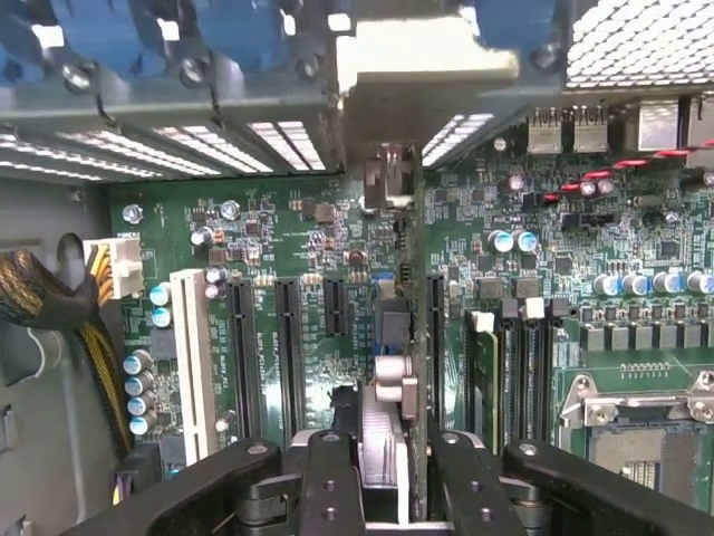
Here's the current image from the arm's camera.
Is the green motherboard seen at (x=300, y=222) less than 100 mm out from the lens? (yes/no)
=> no
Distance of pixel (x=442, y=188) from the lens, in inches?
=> roughly 7.3 in
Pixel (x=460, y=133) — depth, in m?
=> roughly 0.110 m
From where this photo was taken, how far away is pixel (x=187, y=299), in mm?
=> roughly 176 mm
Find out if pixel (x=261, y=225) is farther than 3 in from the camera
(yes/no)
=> yes
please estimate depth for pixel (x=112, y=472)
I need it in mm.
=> roughly 192 mm
